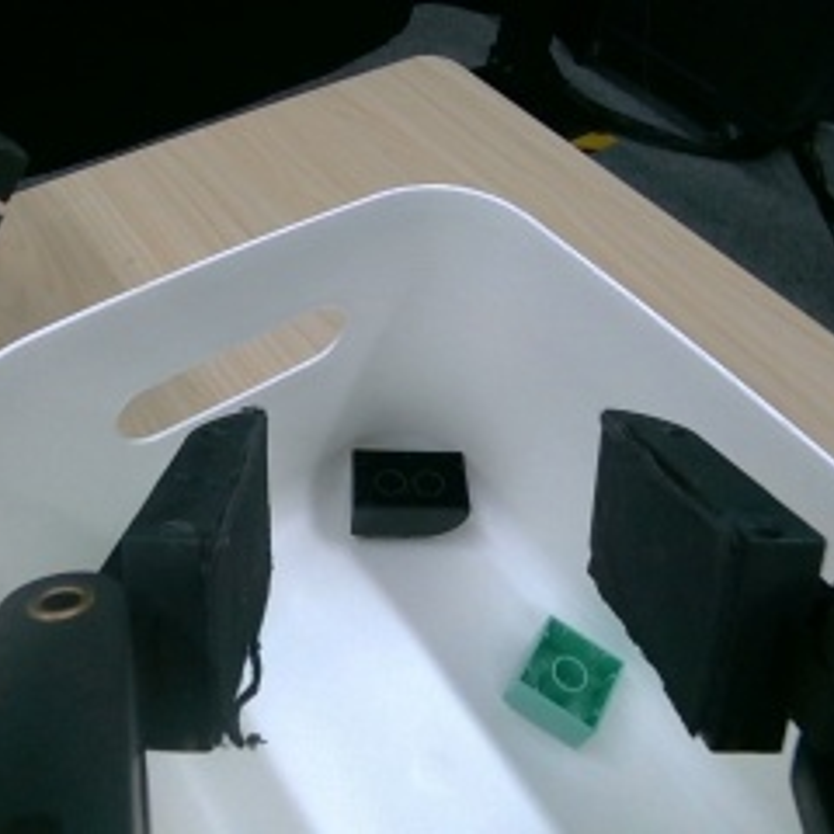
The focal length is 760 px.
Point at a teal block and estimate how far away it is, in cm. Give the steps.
Position in the image: (561, 689)
Endpoints: (542, 724), (589, 643)
Size in the image = sqrt((589 - 542)^2 + (724 - 643)^2) = 94 px
True size: about 3.4 cm
Distance = focal length * true size / size in the image = 760 * 3.4 / 94 = 27.5 cm
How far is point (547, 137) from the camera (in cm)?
51.4
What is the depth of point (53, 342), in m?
0.193
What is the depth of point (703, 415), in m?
0.207
